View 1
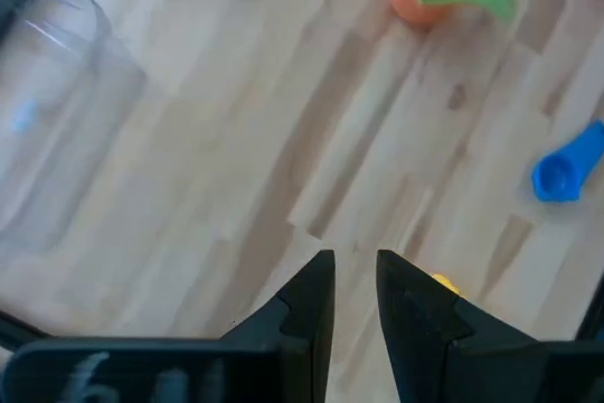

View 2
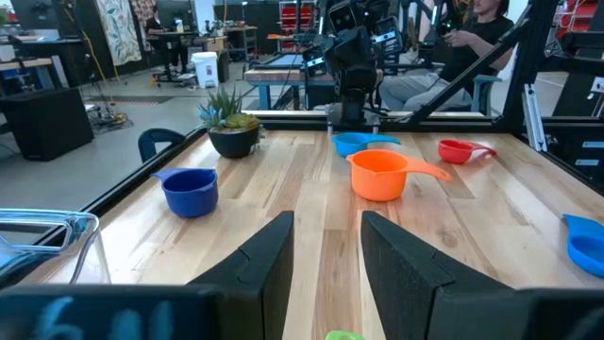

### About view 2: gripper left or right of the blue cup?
right

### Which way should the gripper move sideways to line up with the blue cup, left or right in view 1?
right

